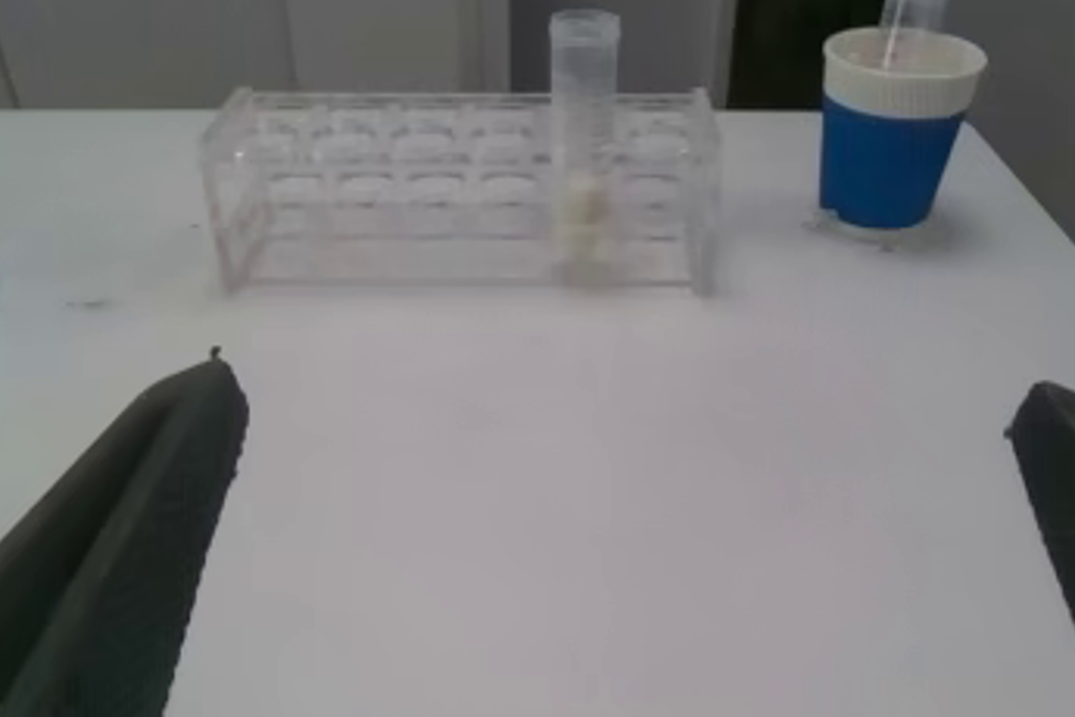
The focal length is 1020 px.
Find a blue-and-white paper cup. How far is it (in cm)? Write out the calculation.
Location: (895, 110)
Endpoints: (900, 230), (905, 33)
Size in the image = sqrt((905 - 900)**2 + (230 - 33)**2) = 197 px
Physical size ~ 9.7 cm
Distance from the camera = focal length * physical size / size in the image = 1020 * 9.7 / 197 = 50.2 cm
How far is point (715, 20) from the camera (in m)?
1.162
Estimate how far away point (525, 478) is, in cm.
38.1
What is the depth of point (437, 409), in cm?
41.4
